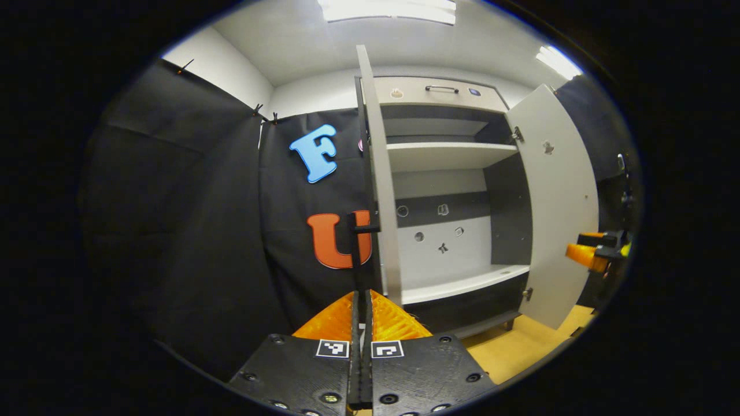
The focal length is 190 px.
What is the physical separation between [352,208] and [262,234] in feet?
1.380

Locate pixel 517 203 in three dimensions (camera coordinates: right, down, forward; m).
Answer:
(0.501, -0.028, 0.478)

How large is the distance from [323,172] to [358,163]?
0.167m

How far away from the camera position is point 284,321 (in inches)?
24.08

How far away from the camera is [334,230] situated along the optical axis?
77.1cm

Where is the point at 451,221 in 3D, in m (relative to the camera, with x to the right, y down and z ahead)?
(0.320, 0.044, 0.664)

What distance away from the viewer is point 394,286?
153 mm

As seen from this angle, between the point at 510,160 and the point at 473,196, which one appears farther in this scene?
the point at 473,196

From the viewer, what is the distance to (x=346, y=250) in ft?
2.500

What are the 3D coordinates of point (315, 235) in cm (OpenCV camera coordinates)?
(-22.4, 11.8, 75.3)

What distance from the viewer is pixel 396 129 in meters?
0.565

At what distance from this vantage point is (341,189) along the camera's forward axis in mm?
812

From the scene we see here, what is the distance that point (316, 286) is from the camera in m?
0.707

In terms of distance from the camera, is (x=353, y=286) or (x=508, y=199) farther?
(x=353, y=286)

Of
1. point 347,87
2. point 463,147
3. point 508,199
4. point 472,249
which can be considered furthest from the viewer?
point 347,87

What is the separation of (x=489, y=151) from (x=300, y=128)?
0.874 metres

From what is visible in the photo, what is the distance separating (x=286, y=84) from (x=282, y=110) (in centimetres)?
49.3

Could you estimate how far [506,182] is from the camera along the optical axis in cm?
52.0

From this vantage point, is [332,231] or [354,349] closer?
[354,349]

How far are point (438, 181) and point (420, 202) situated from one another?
11.9 centimetres

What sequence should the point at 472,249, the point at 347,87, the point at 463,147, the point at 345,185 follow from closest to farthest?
the point at 463,147 → the point at 472,249 → the point at 345,185 → the point at 347,87

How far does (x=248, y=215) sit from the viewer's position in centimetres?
62.5

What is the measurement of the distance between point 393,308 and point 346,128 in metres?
0.942
